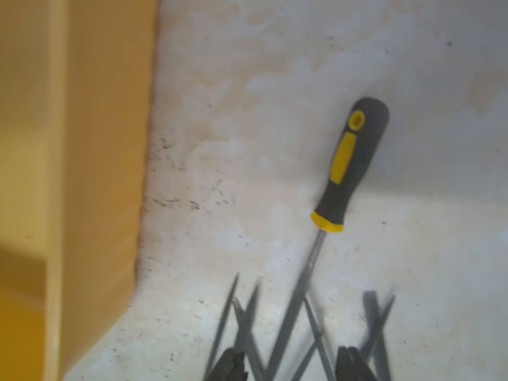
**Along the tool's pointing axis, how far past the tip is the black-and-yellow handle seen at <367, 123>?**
7.1 centimeters forward.

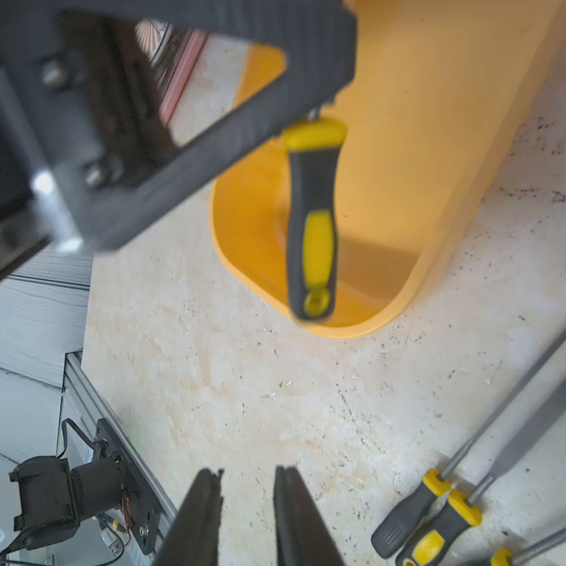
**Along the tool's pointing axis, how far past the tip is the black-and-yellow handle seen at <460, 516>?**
4.7 centimeters forward.

